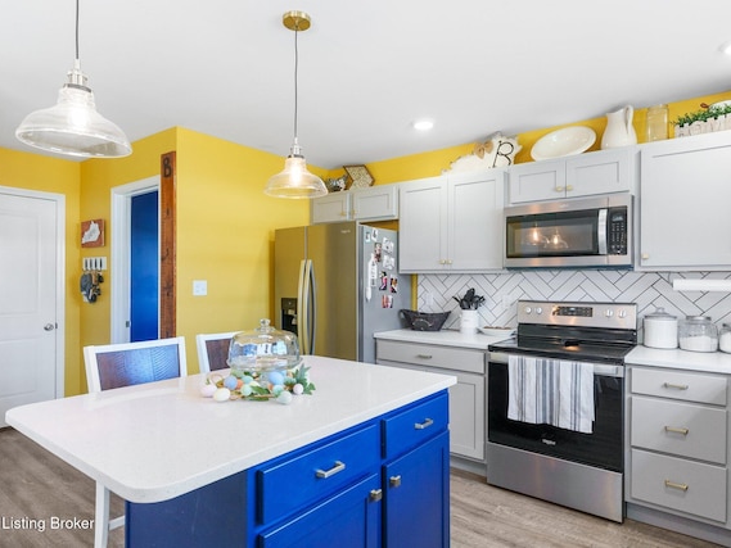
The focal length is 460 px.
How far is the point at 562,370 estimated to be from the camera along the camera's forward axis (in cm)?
257

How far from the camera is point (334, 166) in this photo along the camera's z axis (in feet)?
14.3

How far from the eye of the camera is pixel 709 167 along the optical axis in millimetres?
2477

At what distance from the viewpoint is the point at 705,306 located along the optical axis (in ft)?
8.93

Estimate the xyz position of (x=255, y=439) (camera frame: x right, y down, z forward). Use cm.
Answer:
(-28, 42, 116)

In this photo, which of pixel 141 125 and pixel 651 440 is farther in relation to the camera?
pixel 141 125

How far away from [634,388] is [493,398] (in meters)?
0.76

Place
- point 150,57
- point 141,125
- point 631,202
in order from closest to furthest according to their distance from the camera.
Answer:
point 150,57, point 631,202, point 141,125

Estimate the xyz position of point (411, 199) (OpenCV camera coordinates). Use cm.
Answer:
(37, -59, 366)

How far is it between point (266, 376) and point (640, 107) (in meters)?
2.78

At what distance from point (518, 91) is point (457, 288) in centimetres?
158

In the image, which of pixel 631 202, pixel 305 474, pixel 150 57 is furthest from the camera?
pixel 631 202

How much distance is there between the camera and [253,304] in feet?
12.3

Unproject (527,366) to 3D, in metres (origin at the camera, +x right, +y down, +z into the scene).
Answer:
(0.94, 0.54, 2.68)

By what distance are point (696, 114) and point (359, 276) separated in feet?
7.31

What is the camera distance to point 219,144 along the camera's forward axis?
138 inches

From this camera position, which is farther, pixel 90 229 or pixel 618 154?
pixel 90 229

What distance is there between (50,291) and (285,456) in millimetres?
3989

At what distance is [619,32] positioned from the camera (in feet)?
6.73

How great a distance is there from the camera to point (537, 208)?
9.85 ft

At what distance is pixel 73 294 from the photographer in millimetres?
4266

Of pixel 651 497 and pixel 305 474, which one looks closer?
pixel 305 474

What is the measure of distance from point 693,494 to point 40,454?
4.08 m
